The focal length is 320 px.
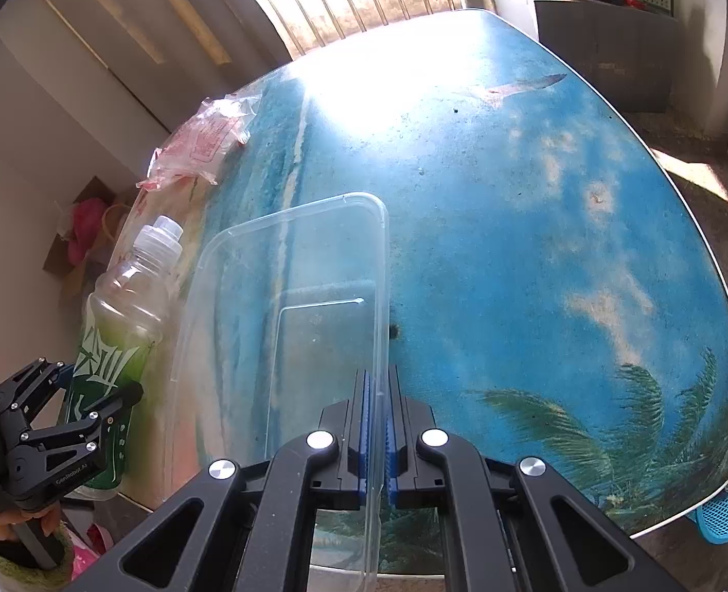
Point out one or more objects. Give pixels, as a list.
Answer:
- clear plastic container (295, 331)

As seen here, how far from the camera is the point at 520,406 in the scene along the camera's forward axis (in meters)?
0.115

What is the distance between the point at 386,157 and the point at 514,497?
0.206 metres

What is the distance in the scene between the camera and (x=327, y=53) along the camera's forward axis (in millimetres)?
358

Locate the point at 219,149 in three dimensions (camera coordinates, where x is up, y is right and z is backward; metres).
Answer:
(0.149, -0.147, -0.274)

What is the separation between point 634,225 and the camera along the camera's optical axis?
4.77 inches

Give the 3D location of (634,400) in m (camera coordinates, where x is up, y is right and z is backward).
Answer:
(-0.045, 0.117, -0.094)

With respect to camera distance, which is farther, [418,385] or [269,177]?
[269,177]

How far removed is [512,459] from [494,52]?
1.117ft

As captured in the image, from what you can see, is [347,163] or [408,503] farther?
[347,163]

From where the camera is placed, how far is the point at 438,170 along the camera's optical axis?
0.599 feet

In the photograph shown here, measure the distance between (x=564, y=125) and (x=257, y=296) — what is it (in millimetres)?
239

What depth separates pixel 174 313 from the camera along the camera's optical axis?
0.224 metres

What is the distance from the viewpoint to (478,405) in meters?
0.122

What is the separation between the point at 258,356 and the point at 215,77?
1187mm

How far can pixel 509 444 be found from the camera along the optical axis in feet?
0.363

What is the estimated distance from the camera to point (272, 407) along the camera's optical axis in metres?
0.157

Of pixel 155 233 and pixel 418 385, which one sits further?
pixel 155 233
